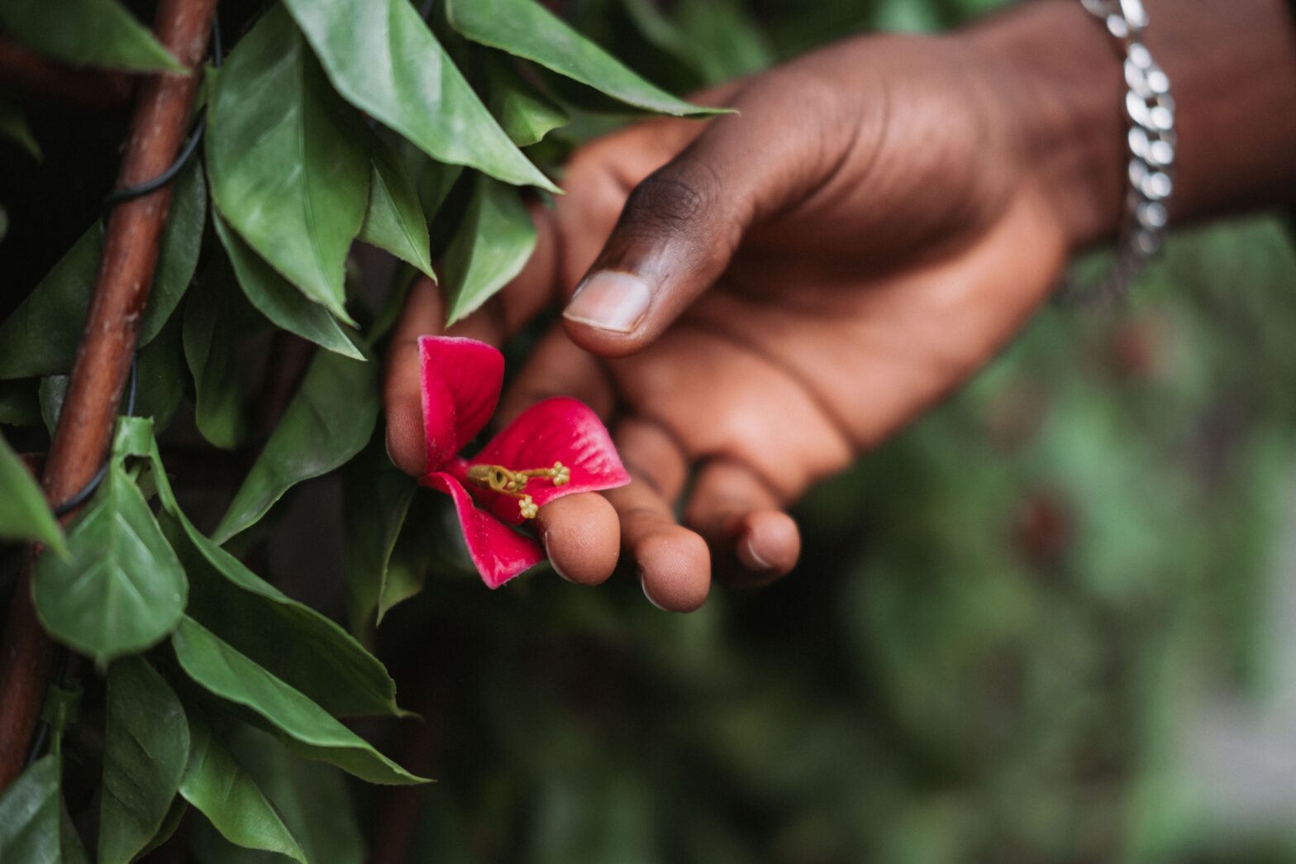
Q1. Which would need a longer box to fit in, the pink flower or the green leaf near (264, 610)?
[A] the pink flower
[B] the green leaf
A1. [B] the green leaf

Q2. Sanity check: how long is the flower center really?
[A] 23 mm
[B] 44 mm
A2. [A] 23 mm

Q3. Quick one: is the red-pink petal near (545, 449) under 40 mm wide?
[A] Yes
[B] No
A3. [A] Yes

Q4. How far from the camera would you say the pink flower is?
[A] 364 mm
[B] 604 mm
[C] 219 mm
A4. [A] 364 mm

